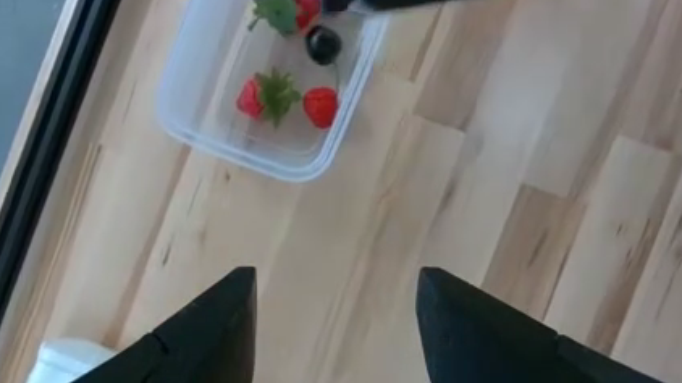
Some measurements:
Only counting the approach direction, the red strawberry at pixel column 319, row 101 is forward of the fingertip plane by 25.7 cm.
